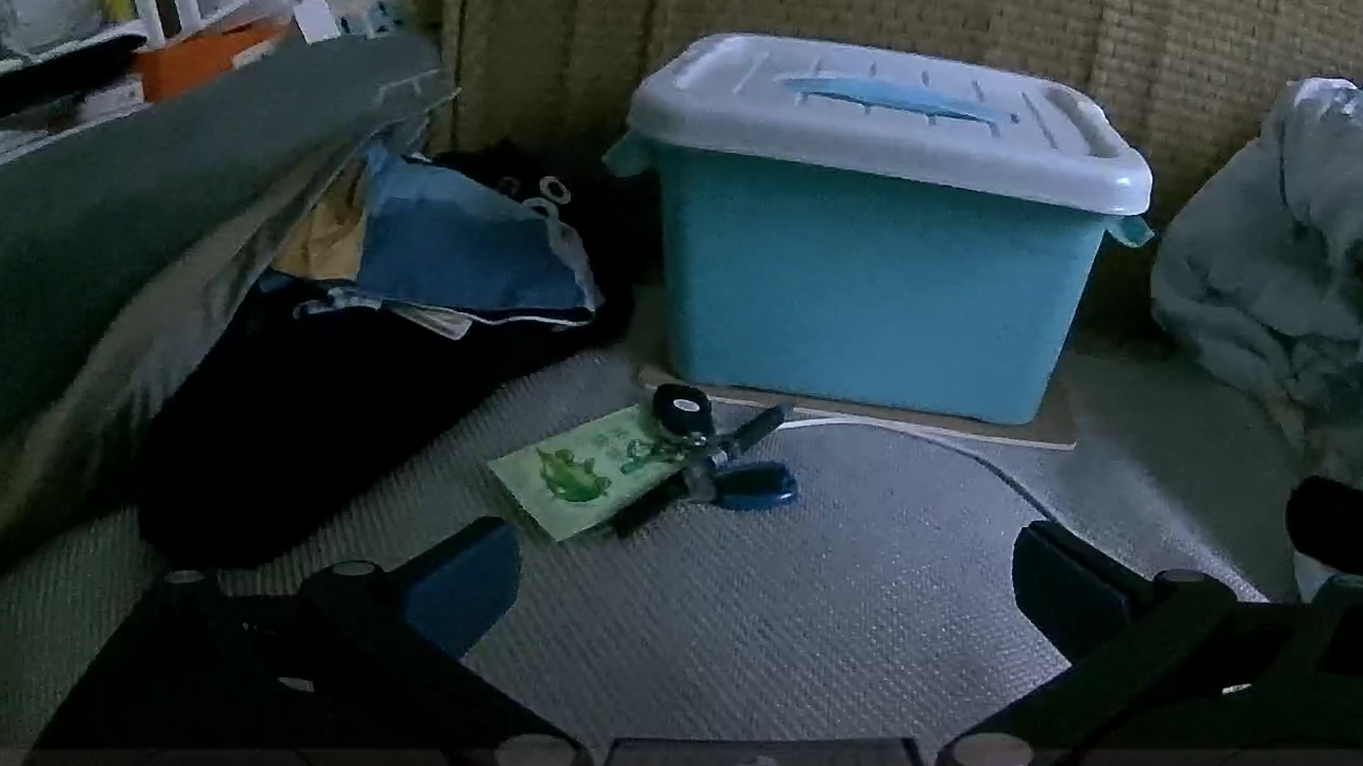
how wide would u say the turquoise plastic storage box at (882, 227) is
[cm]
Probably around 22 centimeters.

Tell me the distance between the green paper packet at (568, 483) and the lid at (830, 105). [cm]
About 22 centimeters, straight-line.

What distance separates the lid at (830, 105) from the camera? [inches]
Its depth is about 15 inches.

